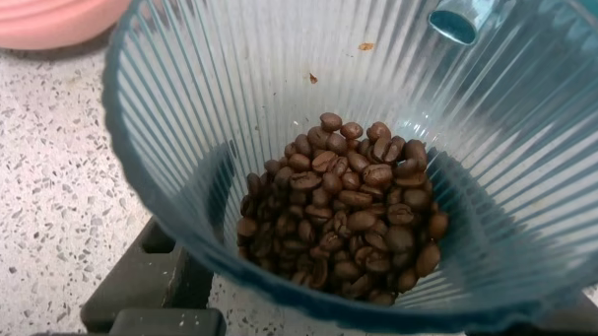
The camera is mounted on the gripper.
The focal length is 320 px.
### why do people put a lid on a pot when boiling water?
the lid traps heat and steam, so the water boils faster.

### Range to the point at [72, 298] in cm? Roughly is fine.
By my estimate, the point at [72, 298] is 14 centimetres from the camera.

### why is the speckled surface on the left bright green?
it isn't green, it's a whitish surface with dark specks.

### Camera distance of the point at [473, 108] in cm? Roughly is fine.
By my estimate, the point at [473, 108] is 13 centimetres from the camera.

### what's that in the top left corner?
a pink object with a rounded edge

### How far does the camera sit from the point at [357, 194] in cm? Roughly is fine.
The distance from the camera to the point at [357, 194] is 11 centimetres.

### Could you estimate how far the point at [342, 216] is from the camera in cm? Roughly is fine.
Measured from the camera, the point at [342, 216] is 11 centimetres away.

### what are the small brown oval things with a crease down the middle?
coffee beans

